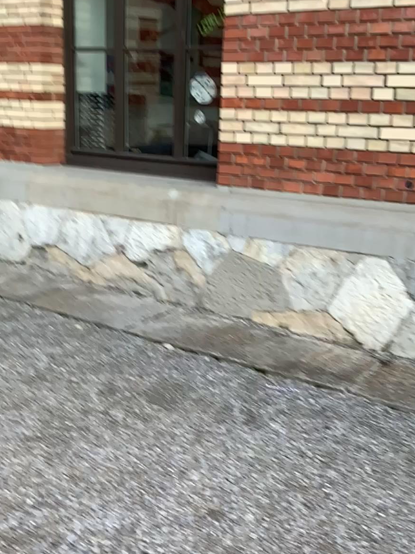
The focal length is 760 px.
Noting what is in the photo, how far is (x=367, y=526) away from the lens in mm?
2781

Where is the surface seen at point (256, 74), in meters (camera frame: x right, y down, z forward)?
(0.31, -1.27, 4.86)

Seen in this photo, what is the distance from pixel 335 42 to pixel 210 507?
9.47 ft

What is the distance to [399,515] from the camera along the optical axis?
2.87m

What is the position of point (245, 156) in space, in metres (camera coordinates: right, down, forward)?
(0.25, -0.78, 4.99)

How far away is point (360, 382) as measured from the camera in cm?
407

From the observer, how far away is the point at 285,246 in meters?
4.82

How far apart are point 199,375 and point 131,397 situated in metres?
0.47

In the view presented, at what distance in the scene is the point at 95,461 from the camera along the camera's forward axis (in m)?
3.14

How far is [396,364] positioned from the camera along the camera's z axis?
4.29m

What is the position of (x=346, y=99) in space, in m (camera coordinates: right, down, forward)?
(0.81, -1.04, 4.55)

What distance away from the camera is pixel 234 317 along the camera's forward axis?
4.95 meters

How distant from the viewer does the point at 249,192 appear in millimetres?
4991

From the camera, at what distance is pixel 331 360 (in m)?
4.32
